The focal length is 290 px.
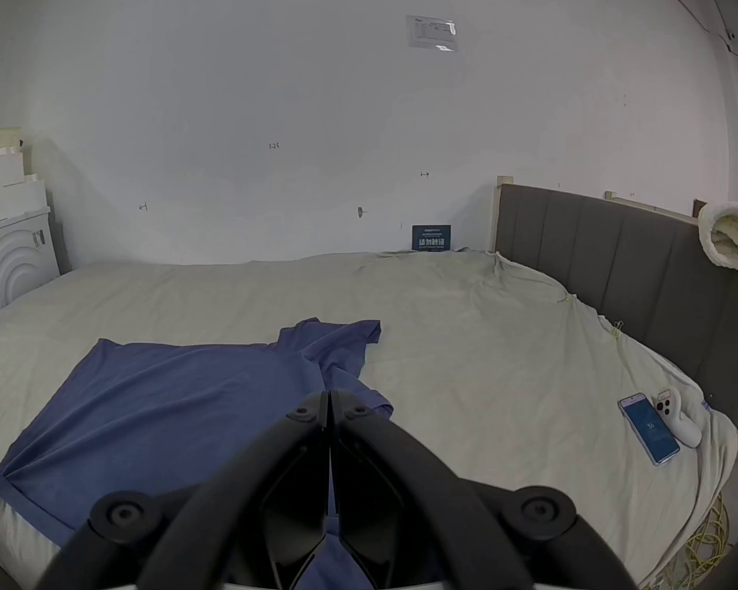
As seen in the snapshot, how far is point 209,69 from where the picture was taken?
2.701 feet

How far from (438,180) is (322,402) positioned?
3.983ft

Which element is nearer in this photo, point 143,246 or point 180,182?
point 180,182

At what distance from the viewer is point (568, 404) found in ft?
1.329

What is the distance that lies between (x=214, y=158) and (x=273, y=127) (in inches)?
10.96

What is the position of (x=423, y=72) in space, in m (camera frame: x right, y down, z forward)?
(0.254, -0.901, 0.958)

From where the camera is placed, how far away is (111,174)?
0.912 meters

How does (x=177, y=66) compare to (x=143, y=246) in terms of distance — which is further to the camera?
(x=143, y=246)

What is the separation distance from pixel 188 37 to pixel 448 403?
1555mm

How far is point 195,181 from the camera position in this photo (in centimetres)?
101.0

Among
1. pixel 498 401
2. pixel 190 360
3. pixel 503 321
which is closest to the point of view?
pixel 498 401

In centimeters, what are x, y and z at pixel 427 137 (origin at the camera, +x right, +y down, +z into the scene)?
(25.7, -63.8, 107.6)

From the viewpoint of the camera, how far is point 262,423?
1.284 feet

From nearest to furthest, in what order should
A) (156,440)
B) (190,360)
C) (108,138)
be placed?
(156,440)
(190,360)
(108,138)

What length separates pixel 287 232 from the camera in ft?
3.795

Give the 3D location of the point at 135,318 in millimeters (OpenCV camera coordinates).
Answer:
(-620, 80, 615)

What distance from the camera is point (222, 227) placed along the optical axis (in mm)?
1106

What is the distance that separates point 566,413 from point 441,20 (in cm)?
143.2

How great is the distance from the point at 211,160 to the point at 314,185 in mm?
448

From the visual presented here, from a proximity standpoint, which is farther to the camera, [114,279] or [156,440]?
[114,279]

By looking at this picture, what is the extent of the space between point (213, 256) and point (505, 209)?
1251 mm

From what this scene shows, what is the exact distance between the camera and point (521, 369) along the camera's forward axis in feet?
1.638

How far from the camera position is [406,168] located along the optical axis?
1119mm
